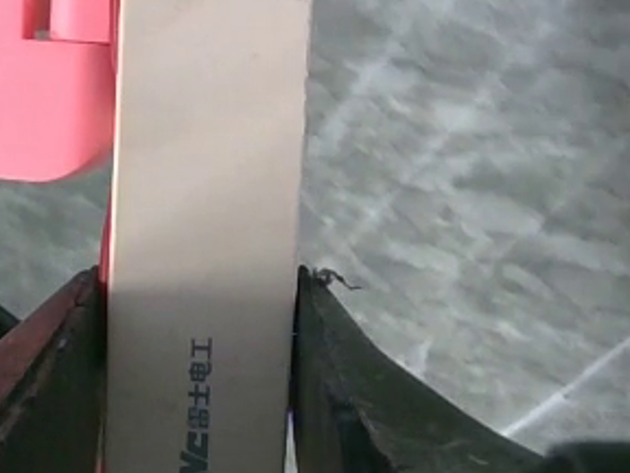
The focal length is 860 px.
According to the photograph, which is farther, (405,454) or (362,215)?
(362,215)

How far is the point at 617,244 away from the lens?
23.6cm

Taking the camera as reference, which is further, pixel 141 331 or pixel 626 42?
pixel 626 42

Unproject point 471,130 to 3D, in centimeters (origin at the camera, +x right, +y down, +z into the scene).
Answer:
(4.3, -3.0, 24.5)

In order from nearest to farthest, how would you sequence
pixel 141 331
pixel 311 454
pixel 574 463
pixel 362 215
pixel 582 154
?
pixel 574 463 → pixel 311 454 → pixel 141 331 → pixel 582 154 → pixel 362 215

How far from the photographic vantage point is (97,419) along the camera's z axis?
0.131 metres

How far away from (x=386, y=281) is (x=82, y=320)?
181mm

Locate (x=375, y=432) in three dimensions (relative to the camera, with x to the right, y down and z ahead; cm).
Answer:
(0.5, 1.8, 8.2)

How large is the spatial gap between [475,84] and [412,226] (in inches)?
2.17

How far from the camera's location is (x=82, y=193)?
14.78 inches

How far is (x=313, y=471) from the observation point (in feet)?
0.341

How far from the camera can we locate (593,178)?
23.0 cm

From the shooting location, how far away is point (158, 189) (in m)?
0.125

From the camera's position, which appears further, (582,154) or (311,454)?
(582,154)

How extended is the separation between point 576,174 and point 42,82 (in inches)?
5.95

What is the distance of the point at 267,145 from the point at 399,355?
0.628 ft

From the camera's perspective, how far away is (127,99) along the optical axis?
0.123 meters

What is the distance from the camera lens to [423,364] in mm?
301

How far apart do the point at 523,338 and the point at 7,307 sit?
31.6 centimetres

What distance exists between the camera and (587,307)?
0.251m

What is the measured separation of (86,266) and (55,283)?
0.117ft

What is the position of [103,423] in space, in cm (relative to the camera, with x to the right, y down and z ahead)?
(-3.3, 2.9, 13.1)

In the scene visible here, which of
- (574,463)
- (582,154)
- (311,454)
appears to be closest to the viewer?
(574,463)
